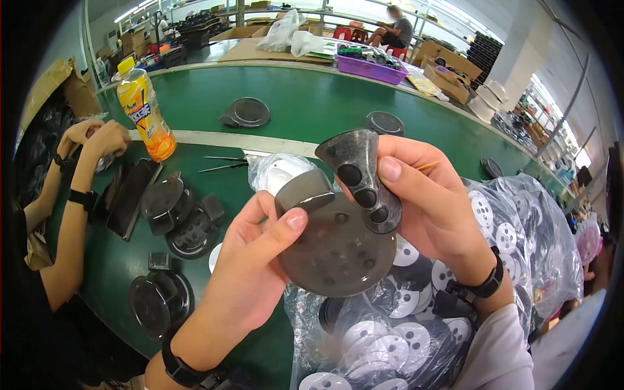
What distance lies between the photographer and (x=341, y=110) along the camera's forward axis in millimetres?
761

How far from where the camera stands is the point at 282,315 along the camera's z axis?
199 millimetres

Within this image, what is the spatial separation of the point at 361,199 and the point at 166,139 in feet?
1.242

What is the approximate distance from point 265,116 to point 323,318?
0.395 meters

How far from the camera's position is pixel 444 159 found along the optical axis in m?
0.113

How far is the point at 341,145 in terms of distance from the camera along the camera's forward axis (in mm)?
82

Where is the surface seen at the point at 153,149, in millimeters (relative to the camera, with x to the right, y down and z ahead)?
(-307, -79, 273)

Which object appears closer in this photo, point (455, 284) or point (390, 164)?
point (390, 164)

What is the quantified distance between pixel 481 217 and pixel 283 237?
34.7 cm

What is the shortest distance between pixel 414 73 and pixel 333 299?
3.007 feet

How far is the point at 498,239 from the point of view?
0.810 ft

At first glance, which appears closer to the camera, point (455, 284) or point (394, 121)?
point (455, 284)

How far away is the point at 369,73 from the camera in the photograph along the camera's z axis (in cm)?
58.7

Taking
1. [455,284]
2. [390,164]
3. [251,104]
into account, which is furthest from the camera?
[251,104]

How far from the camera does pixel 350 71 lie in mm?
593

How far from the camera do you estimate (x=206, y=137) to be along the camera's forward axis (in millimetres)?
352

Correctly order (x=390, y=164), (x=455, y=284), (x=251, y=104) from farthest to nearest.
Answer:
(x=251, y=104) → (x=455, y=284) → (x=390, y=164)

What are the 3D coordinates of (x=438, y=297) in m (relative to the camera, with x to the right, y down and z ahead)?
(0.142, 0.125, 0.181)

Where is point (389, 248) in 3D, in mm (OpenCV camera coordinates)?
(54, 43, 140)

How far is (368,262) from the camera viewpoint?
5.66 inches

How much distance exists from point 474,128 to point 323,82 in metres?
0.805

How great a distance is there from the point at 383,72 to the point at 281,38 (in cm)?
43.9
